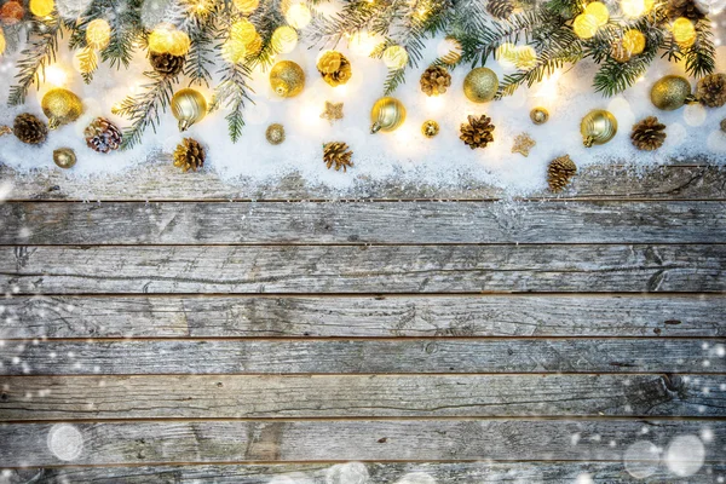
2 inches wide hole, the gold bauble at pixel (670,92) pass or not
nope
Estimate the distance between the camera and the gold bauble at pixel (670,92). Round it. Tell me briefly.
41 inches.
